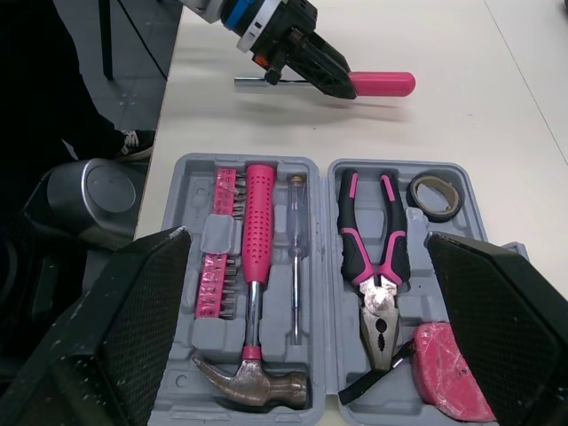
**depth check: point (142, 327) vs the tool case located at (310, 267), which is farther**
the tool case located at (310, 267)

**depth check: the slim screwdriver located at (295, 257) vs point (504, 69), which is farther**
point (504, 69)

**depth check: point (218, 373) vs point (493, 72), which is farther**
point (493, 72)

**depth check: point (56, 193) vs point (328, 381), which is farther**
point (56, 193)

